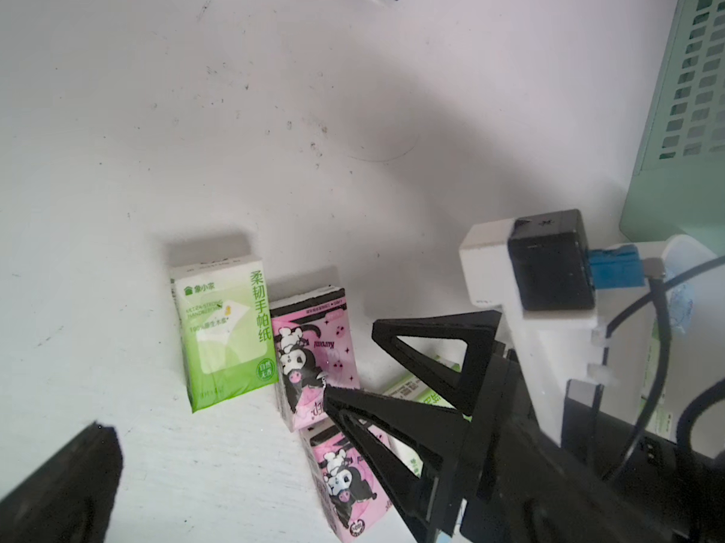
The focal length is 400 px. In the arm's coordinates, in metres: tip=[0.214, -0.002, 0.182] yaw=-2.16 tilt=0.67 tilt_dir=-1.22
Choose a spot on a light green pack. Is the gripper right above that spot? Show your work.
Light green pack: pixel (220, 291)
Going straight down, the gripper lands at: (202, 323)
Error right in the image ≈ 0.011 m
Error up in the image ≈ 0.017 m
Image right, in the arm's axes = (cos(yaw), sin(yaw)) = (cos(-2.16), sin(-2.16)) = (-0.556, -0.831)
Image up, in the arm's axes = (-sin(yaw), cos(yaw)) = (0.831, -0.556)
Move = error right × image right + error up × image up = 0.011 × (-0.556, -0.831) + 0.017 × (0.831, -0.556) = (0.008, -0.019) m
New position = tip + move = (0.214, -0.002) + (0.008, -0.019) = (0.222, -0.021) m
Distance to move = √(0.008² + (-0.019)²) = 0.021 m
Lined up (within 0.02 m)? 0.021 ≥ 0.02, so no
